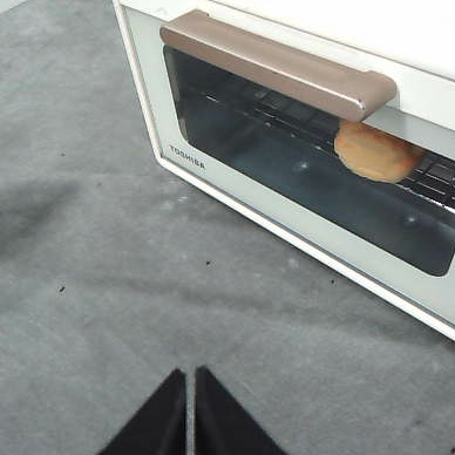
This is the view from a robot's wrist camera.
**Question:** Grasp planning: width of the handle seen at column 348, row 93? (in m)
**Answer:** 0.024 m.

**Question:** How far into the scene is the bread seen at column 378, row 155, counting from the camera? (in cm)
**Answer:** 30.6 cm.

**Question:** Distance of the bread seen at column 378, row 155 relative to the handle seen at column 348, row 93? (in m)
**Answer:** 0.084 m.

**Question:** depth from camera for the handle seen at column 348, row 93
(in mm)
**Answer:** 233 mm.

